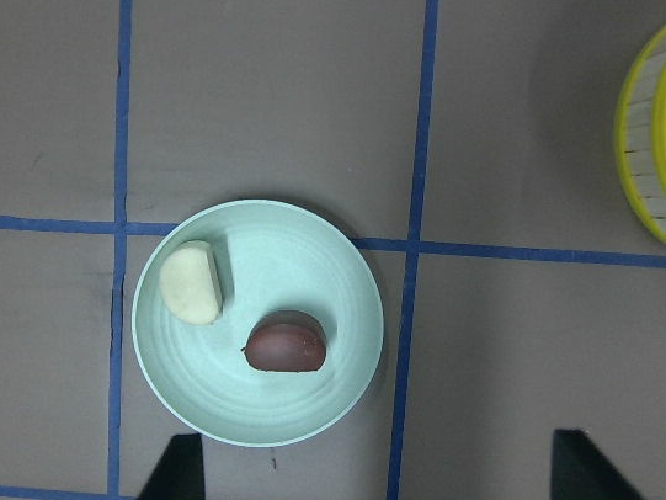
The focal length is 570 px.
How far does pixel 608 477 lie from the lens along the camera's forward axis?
12.3 cm

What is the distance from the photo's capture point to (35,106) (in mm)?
459

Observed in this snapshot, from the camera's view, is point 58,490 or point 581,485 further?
point 58,490

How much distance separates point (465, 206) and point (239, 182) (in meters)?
0.186

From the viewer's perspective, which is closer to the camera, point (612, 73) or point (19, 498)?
point (612, 73)

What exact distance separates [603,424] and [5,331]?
0.514 metres

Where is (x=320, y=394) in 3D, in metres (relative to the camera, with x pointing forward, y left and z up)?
(0.474, 0.010, -0.120)

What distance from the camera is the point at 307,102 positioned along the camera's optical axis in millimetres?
456

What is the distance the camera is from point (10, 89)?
457 millimetres

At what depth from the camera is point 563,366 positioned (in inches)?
18.90

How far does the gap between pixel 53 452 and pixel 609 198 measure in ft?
1.696

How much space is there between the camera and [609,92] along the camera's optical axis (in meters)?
0.451

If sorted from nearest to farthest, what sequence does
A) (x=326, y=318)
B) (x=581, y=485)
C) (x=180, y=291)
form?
(x=581, y=485)
(x=180, y=291)
(x=326, y=318)

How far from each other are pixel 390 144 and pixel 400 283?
0.114 m

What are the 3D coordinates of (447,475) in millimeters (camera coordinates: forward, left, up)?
(494, -98, -194)

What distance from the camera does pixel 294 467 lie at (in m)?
0.496

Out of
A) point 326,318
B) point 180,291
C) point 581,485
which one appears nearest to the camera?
point 581,485

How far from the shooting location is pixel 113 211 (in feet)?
1.540

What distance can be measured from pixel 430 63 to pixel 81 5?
281mm

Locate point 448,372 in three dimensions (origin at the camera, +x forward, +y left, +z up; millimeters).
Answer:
(482, -98, -103)

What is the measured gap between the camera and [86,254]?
1.557ft

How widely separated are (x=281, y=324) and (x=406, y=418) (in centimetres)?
14.2

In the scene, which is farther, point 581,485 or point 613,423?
point 613,423
